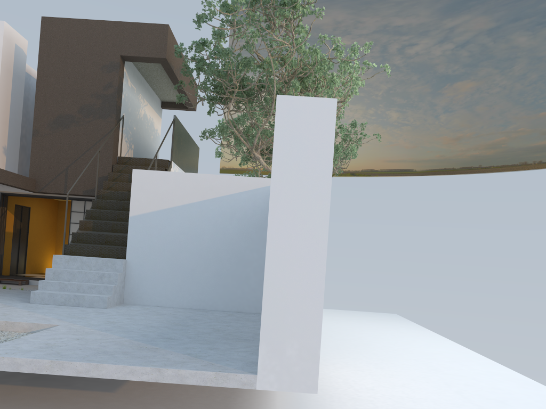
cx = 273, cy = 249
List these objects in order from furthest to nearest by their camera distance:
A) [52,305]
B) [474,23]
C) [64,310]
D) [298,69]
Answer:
[474,23] > [298,69] > [52,305] > [64,310]

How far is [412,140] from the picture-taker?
781 inches

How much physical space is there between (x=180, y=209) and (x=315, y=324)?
15.3ft

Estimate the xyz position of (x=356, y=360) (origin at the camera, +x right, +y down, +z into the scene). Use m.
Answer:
(1.45, 1.94, 8.17)

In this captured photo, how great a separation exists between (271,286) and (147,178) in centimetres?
481

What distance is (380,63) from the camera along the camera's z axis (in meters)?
20.6

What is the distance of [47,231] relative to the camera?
12.9 meters

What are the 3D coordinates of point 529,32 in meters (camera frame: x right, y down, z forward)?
(9.46, -8.02, 17.39)

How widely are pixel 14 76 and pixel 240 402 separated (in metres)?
9.75

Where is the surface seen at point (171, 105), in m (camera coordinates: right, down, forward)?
(-2.91, -4.13, 13.50)

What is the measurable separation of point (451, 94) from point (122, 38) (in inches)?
550

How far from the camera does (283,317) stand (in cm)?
374

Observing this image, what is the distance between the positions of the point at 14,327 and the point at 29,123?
382 inches

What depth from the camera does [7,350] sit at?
13.0 feet

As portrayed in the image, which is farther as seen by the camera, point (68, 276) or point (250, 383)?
point (68, 276)

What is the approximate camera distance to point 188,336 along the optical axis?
5191 millimetres

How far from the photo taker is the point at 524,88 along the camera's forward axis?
57.1 feet

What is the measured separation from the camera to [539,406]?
6.13 meters

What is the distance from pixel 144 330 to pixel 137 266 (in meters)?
2.63

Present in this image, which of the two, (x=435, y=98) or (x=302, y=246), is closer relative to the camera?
(x=302, y=246)

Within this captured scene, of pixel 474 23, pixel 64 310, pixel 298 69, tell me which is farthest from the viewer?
pixel 474 23

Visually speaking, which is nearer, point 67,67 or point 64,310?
point 64,310

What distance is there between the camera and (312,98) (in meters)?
3.77
